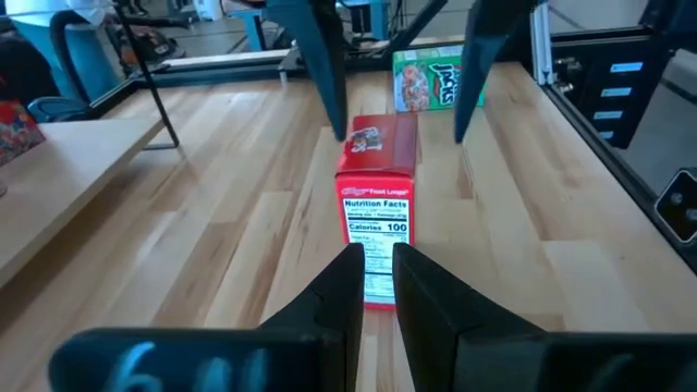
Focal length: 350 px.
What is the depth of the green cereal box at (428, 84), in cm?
46.1
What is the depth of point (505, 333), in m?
0.056
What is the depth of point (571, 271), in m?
0.265
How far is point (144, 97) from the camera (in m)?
0.664
